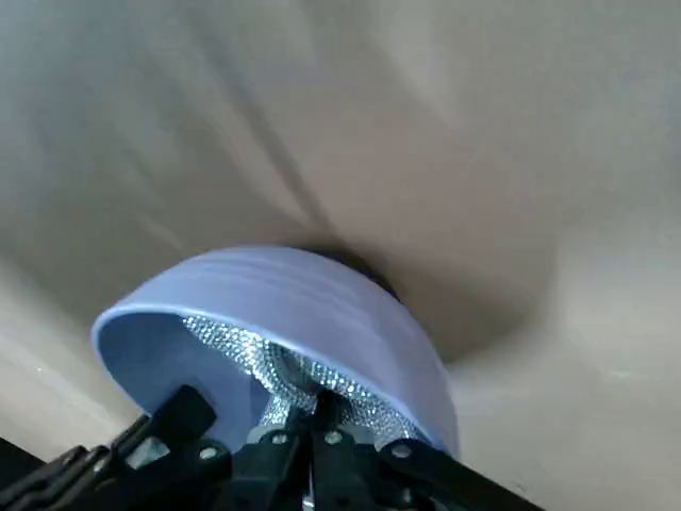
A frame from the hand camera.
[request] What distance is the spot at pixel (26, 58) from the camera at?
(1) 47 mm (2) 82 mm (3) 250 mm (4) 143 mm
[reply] 4
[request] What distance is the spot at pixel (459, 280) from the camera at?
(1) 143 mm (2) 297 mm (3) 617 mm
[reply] 1
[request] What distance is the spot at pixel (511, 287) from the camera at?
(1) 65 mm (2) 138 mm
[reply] 2
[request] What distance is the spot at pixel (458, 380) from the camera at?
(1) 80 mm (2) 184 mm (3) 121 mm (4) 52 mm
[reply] 2
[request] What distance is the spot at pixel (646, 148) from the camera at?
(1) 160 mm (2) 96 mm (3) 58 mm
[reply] 2
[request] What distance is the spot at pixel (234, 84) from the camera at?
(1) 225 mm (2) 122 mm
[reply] 2
